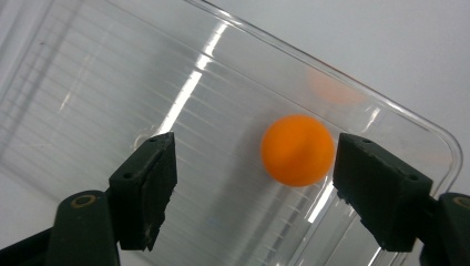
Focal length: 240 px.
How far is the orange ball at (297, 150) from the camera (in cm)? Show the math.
True size ~ 4.0 cm
Opposite edges: (297, 114), (297, 185)
Size in the image = 185 - 114 = 71 px
Depth = focal length * true size / size in the image = 240 * 4.0 / 71 = 13.5 cm
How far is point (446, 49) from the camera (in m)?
0.153
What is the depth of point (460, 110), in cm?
15.2
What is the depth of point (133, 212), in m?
0.067
